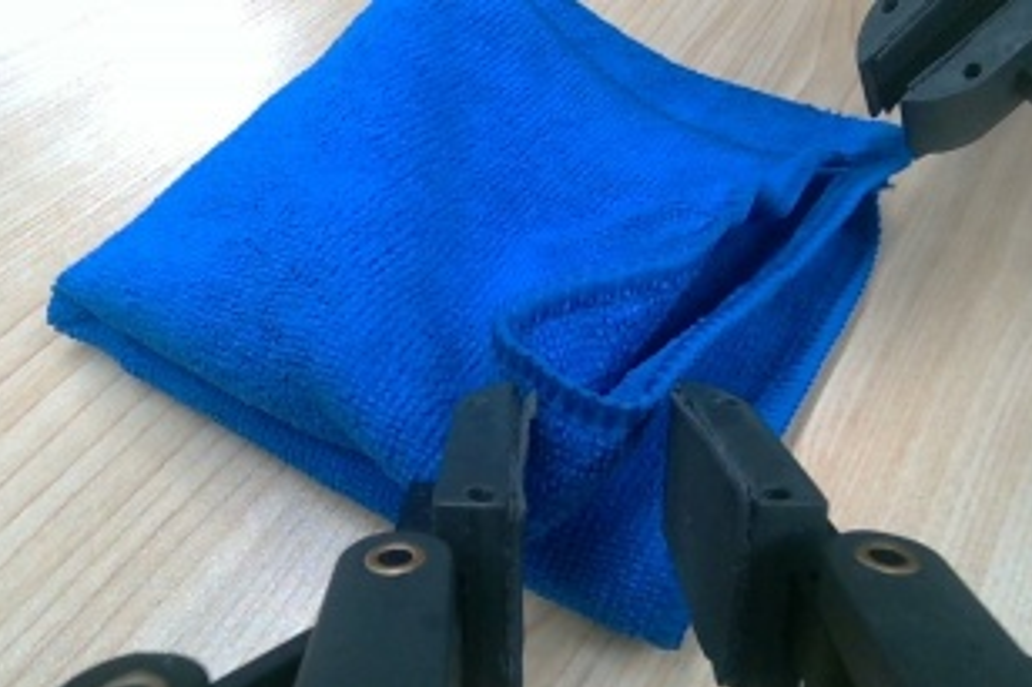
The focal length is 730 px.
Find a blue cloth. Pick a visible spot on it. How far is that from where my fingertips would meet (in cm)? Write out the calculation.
Where the fingertips would meet: pixel (582, 450), depth ~ 11.4 cm
Blue cloth: pixel (507, 206), depth ~ 17.1 cm
Ahead = object depth - fingertip depth = 17.1 - 11.4 = 5.7 cm
Right of the fingertips ~ -1.3 cm
Down from the fingertips ~ -5.4 cm
Straight-line distance = sqrt(ahead**2 + right**2 + down**2) = sqrt(5.7**2 + (-1.3)**2 + (-5.4)**2) = 8.0 cm
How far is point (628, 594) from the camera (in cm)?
11.6
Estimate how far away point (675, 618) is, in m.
0.12
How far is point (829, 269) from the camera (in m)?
0.18
